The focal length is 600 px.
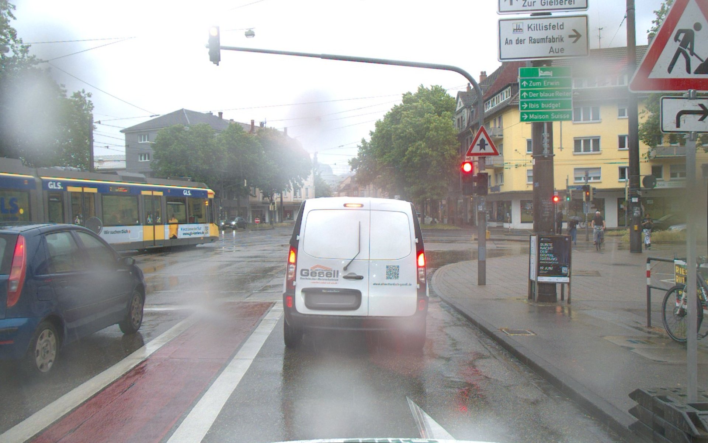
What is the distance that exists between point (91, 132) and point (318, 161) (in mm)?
78441

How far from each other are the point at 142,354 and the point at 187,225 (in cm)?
2334

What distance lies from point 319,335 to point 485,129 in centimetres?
939

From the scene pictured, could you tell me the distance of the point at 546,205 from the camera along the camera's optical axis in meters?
11.6

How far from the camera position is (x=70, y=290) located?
5.94m

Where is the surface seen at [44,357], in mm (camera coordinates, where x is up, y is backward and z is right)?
(-1248, -5605, -2965)

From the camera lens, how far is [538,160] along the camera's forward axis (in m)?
11.7

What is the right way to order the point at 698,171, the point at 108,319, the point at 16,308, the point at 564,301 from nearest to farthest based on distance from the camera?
the point at 16,308
the point at 108,319
the point at 564,301
the point at 698,171

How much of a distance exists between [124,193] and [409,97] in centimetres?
1706

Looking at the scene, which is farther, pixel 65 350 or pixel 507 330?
pixel 507 330

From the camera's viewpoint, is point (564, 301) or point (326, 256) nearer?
point (326, 256)

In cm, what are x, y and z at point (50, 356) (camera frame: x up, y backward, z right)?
(-126, -567, -294)

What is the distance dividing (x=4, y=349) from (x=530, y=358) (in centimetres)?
520

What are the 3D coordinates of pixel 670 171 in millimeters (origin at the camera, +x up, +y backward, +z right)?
(3991, -54109, 28233)

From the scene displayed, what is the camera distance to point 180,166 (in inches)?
2974

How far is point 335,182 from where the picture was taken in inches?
272

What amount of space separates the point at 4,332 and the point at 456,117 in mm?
8933

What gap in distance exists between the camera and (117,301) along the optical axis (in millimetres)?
7380

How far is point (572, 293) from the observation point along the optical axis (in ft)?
37.9

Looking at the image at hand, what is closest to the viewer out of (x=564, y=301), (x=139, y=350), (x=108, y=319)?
(x=108, y=319)

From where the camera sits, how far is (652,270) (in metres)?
8.82

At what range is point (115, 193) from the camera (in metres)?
24.4

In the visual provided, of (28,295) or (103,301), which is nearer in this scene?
(28,295)
